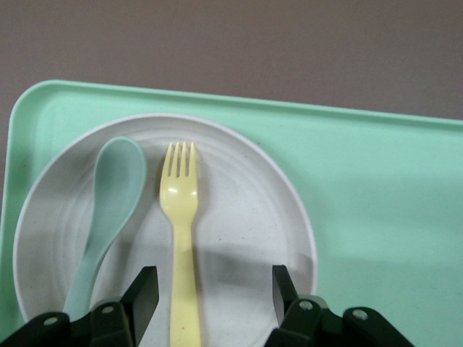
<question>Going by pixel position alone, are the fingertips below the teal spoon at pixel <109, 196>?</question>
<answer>Yes.</answer>
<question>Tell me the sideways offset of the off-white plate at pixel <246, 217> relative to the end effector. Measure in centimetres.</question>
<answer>It comes to 2.0 cm right.</answer>
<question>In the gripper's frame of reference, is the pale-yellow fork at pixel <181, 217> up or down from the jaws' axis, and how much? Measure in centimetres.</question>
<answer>You'd move 2.6 cm up.</answer>
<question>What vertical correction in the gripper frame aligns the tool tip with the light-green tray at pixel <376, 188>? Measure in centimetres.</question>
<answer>Move 4.6 cm up.</answer>
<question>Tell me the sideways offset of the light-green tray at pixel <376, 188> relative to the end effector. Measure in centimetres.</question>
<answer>It comes to 11.2 cm right.</answer>
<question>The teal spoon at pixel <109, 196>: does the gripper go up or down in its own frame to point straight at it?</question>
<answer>It's up in the gripper's frame.</answer>
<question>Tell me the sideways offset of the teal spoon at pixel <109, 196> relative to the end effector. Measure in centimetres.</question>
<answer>It comes to 7.3 cm left.</answer>
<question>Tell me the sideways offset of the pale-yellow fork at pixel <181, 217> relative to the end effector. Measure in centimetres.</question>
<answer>It comes to 2.4 cm left.</answer>
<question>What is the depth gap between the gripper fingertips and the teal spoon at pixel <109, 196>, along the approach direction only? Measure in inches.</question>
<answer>1.2 in more.</answer>
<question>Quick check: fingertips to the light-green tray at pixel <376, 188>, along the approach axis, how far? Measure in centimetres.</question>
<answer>It's 3.7 cm.</answer>
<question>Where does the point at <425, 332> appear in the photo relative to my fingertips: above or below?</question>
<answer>In the photo, the point at <425, 332> is below the fingertips.</answer>
